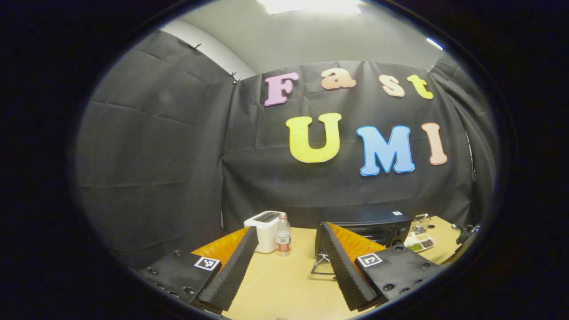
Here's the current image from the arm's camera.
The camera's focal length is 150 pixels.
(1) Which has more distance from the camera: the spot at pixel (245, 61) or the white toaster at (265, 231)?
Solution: the spot at pixel (245, 61)
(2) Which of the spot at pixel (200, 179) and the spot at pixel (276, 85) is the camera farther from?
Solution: the spot at pixel (276, 85)
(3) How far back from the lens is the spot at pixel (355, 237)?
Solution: 3.9 inches
